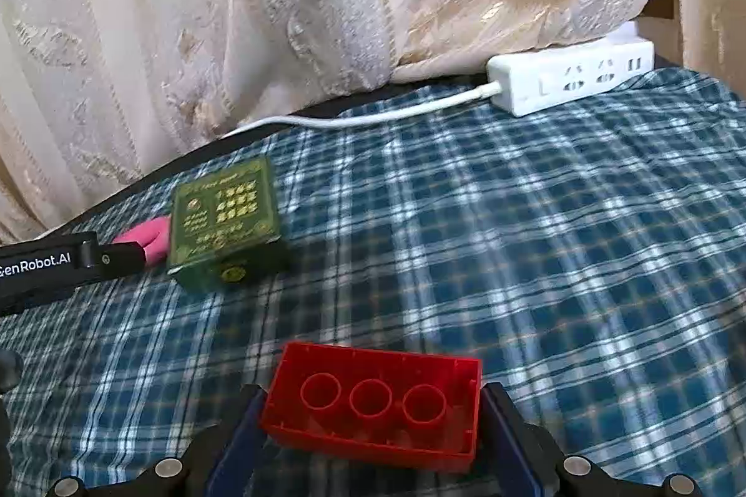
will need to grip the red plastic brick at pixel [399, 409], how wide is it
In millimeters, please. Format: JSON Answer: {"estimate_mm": 34}
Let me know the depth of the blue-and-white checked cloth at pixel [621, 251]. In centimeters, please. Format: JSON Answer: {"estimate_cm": 15.6}
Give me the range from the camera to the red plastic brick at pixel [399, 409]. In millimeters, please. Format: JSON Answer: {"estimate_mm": 109}
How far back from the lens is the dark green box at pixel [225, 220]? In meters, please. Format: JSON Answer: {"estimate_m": 0.193}
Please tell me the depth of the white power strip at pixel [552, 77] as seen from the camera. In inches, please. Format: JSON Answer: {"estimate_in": 9.6}
